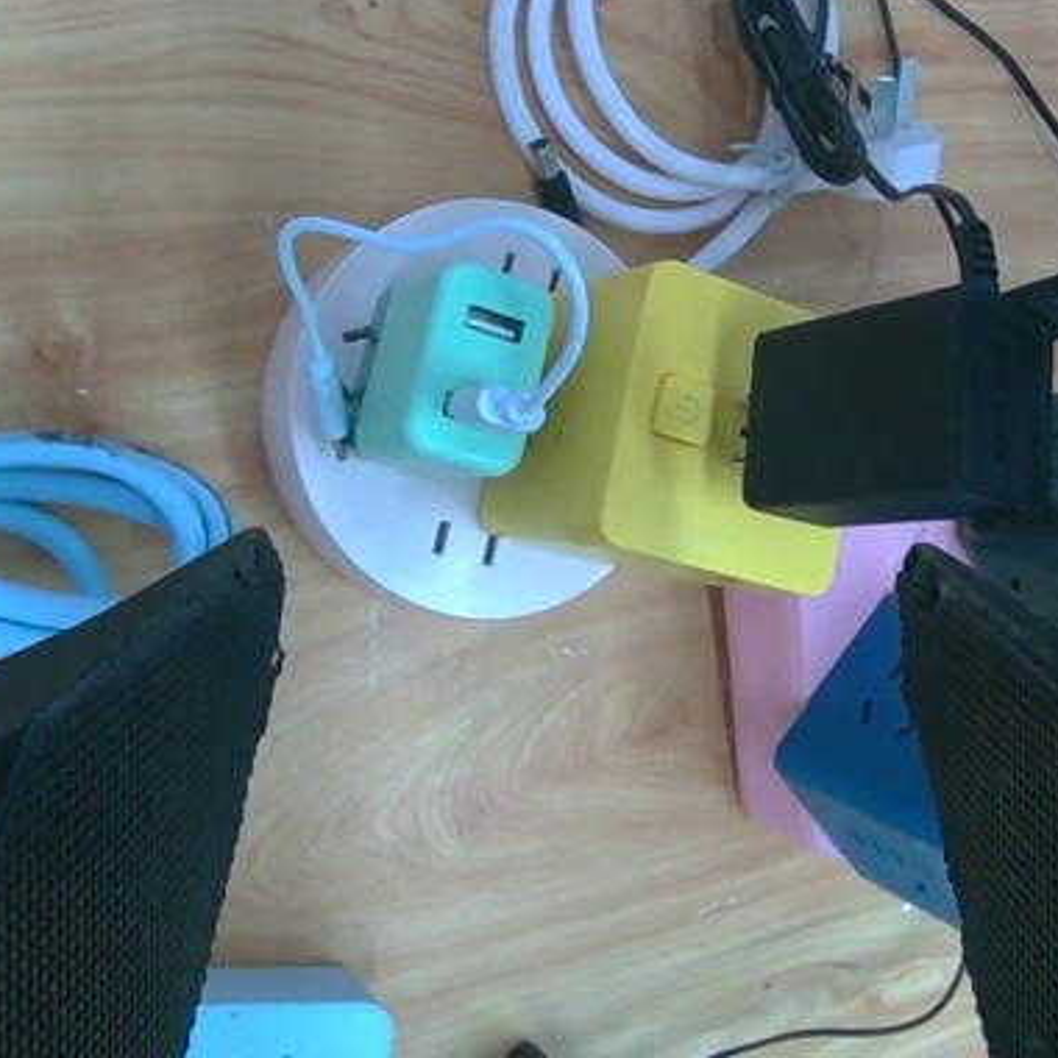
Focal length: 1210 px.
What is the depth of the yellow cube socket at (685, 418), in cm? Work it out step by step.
Physical span ≈ 6.0 cm
Edges: (649, 567), (719, 280)
Span in pixels = √((719 - 649)² + (567 - 280)²) = 295 px
Depth = focal length · physical span / span in pixels = 1210 · 6.0 / 295 = 24.6 cm
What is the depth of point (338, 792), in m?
0.29
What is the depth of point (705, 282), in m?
0.24
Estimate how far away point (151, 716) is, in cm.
10.5
